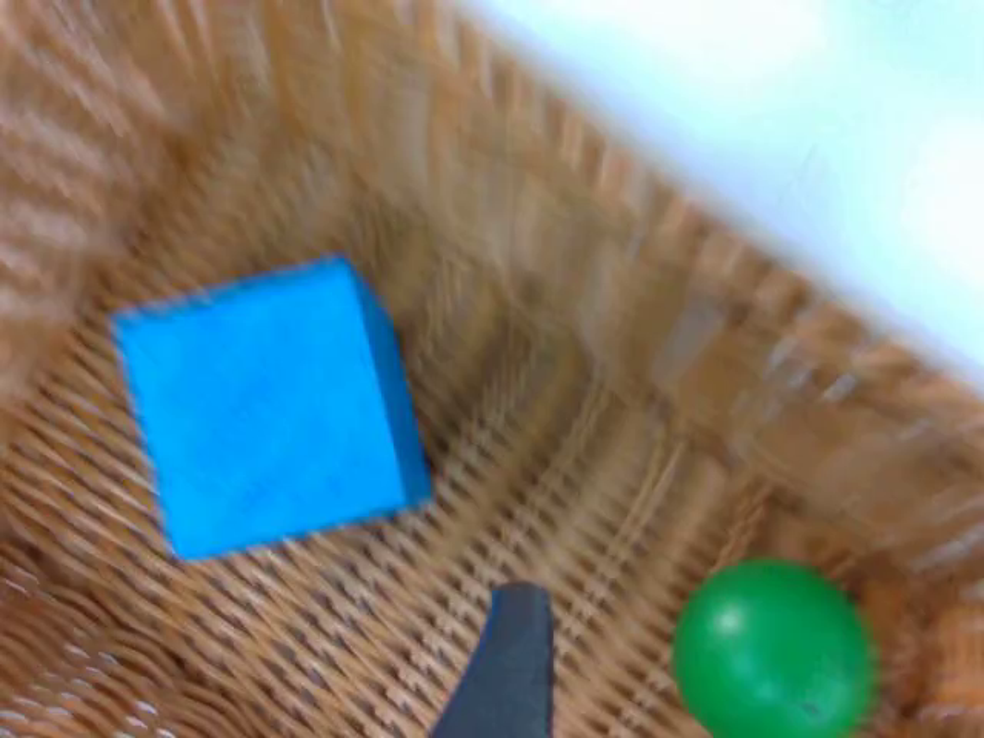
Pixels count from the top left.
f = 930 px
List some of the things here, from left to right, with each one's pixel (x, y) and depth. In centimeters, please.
blue cube: [271, 408], 18.3 cm
brown wicker basket: [621, 400], 23.3 cm
green ball: [764, 648], 20.4 cm

